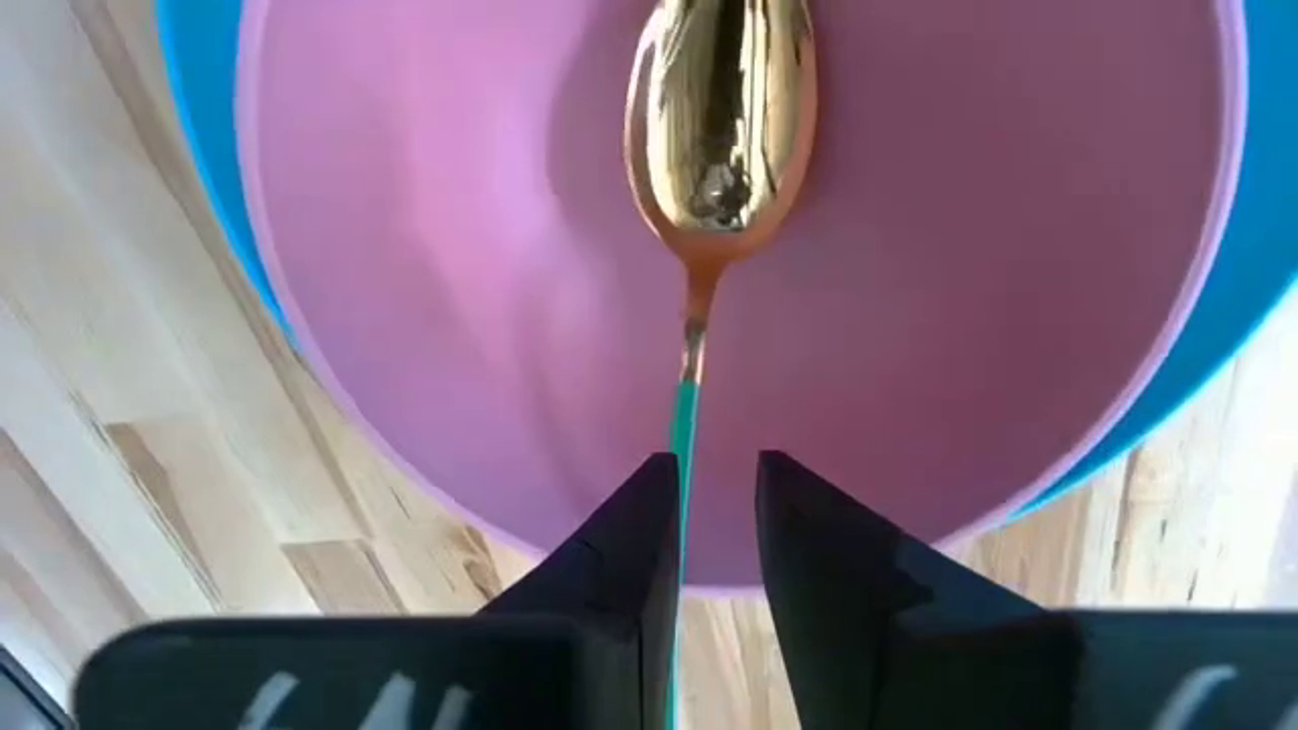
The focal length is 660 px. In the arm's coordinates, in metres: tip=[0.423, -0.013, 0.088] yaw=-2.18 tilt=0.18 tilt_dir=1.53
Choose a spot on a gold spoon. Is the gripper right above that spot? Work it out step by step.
Gold spoon: at (723, 122)
Going straight down, the gripper lands at: (737, 348)
Error right in the picture: about -0.005 m
Error up in the picture: about 0.050 m
Picture right, in the arm's axes = (cos(yaw), sin(yaw)) = (cos(-2.18), sin(-2.18)) = (-0.572, -0.820)
Picture up, in the arm's axes = (-sin(yaw), cos(yaw)) = (0.820, -0.572)
Move = error right * picture right + error up * picture up = -0.005 * (-0.572, -0.820) + 0.050 * (0.820, -0.572) = (0.044, -0.025) m
Goal = tip + move = (0.423, -0.013) + (0.044, -0.025) = (0.467, -0.038) m
Distance to move = sqrt(0.044^2 + (-0.025)^2) = 0.051 m
Lined up (within 0.02 m)? 0.051 >= 0.02, so no
